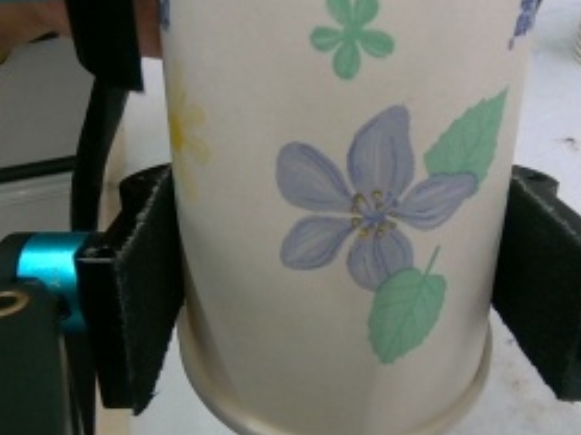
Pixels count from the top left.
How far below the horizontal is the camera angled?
Approx. 41°
